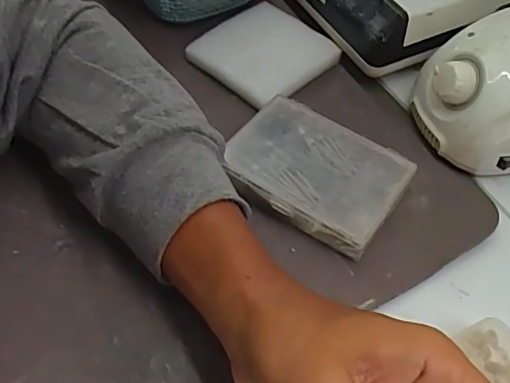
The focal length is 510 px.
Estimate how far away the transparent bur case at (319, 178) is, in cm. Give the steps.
Endpoints: (240, 129), (389, 215)
True size ≈ 11.9 cm
Size in the image = √((389 − 240)² + (215 − 129)²) = 172 px
Distance from the camera = focal length × true size / size in the image = 510 × 11.9 / 172 = 35.3 cm
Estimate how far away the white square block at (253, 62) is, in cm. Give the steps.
Endpoints: (185, 49), (339, 58)
True size ≈ 13.0 cm
Size in the image = √((339 − 185)² + (58 − 49)²) = 154 px
Distance from the camera = focal length × true size / size in the image = 510 × 13.0 / 154 = 43.1 cm
